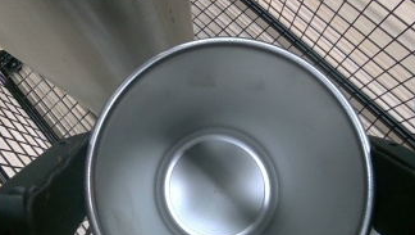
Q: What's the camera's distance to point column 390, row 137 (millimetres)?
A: 215 millimetres.
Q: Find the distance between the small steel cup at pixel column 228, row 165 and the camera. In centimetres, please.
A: 11.9 centimetres.
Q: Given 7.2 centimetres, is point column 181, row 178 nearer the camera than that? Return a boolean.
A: False
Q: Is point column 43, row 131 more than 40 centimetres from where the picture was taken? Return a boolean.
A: False
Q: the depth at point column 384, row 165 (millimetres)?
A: 77 millimetres.
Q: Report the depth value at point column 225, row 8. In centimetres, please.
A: 24.9 centimetres.
